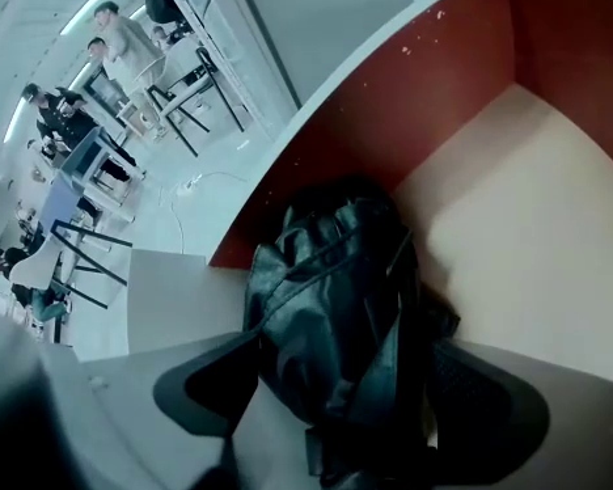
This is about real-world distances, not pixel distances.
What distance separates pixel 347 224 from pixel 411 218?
0.07 meters

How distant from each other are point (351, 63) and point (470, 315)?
0.16 m

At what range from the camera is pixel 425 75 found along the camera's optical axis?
0.07m

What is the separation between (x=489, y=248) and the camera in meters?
0.10

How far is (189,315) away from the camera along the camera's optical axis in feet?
0.44

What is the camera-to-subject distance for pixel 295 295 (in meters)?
0.10

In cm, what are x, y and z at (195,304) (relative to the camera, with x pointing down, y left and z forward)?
(4.4, 8.4, 14.1)

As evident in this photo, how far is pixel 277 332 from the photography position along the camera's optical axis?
0.10 metres

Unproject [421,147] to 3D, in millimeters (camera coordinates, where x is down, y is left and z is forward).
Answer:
(-70, -79, 115)

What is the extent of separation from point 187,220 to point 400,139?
4.428 ft

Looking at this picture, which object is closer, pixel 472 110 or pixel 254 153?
pixel 472 110

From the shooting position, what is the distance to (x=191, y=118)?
1.46 m

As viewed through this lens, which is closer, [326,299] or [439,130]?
[326,299]

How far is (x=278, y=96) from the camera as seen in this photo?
0.36 meters

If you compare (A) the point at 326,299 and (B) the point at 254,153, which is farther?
(B) the point at 254,153

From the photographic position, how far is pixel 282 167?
104 mm

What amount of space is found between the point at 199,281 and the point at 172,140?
8.942 ft

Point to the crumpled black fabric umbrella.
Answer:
[329, 294]
